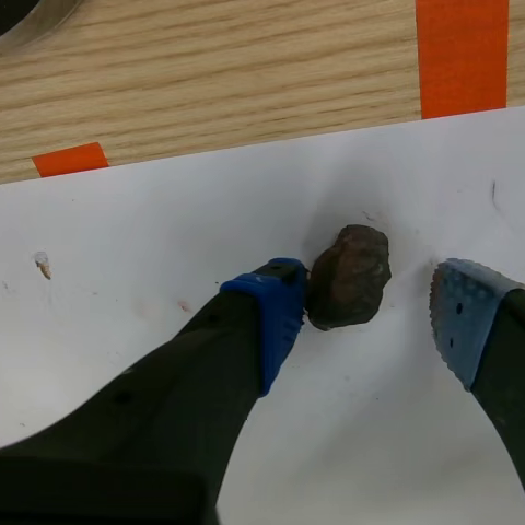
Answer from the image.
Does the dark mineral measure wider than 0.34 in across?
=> Yes.
